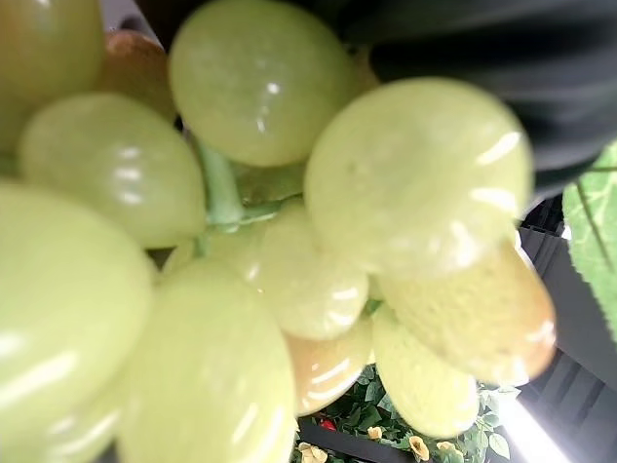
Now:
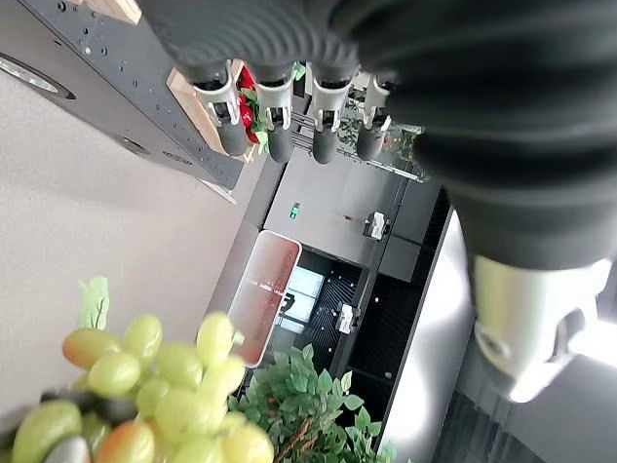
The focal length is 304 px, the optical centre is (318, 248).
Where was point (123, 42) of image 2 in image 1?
out of view
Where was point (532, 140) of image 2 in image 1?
on the gripper
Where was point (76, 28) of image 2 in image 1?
out of view
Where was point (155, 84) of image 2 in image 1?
out of view
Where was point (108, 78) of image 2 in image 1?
out of view
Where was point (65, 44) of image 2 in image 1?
out of view
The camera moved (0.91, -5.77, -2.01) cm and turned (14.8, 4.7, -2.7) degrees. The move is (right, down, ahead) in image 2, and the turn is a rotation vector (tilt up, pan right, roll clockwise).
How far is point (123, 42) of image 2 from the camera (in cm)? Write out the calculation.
Same point in image 1: out of view, so can't triangulate
Depth by eye ≈ 52.7 cm
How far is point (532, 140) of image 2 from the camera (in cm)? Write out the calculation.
Same point in image 1: it moves with the camera, so can't triangulate
Depth by eye ≈ 6.2 cm
